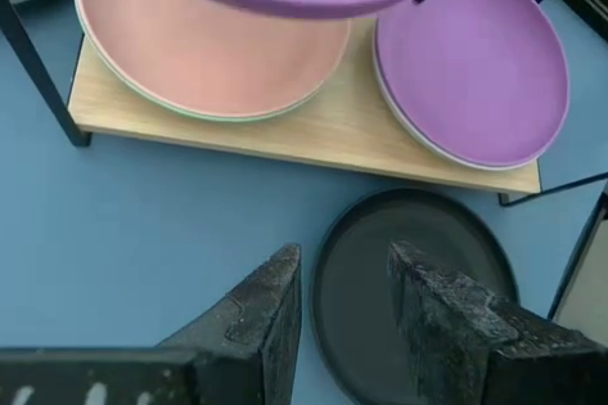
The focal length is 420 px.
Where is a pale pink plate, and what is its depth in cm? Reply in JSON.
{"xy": [224, 63], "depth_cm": 32.0}
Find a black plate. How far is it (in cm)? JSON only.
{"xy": [413, 215], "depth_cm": 38.7}
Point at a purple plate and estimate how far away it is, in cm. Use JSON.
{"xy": [471, 50], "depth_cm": 39.2}
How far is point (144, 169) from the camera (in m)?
0.334
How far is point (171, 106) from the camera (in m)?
0.274
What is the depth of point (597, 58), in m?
0.541
